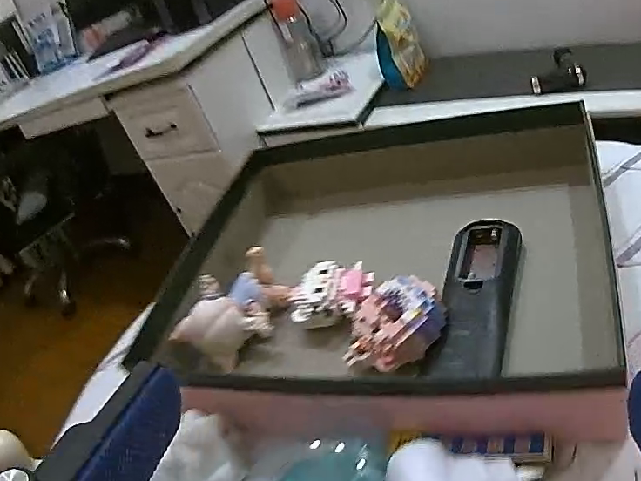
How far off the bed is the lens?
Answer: 24.4 cm
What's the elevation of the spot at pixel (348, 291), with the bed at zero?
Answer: 2.3 cm
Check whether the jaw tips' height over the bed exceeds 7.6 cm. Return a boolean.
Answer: True
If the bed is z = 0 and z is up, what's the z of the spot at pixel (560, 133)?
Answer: 3.2 cm
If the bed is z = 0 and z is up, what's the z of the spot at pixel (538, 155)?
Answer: 1.8 cm
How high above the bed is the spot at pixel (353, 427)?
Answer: 1.9 cm
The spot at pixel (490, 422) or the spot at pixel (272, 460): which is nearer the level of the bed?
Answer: The spot at pixel (272, 460)
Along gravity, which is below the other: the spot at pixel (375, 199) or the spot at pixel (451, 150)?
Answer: The spot at pixel (375, 199)
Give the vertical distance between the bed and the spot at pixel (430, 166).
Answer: 1.7 cm
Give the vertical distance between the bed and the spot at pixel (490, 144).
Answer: 2.9 cm
